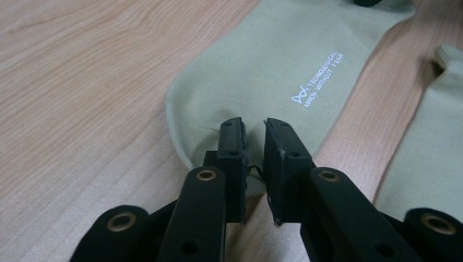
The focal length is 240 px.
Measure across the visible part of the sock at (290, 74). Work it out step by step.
Actual size ≈ 8.2 cm
Edges: (243, 19), (332, 123)
Size in the image = sqrt((332 - 243)^2 + (123 - 19)^2) = 137 px
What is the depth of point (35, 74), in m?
0.12
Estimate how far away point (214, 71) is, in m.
0.11
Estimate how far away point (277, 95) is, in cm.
11.3
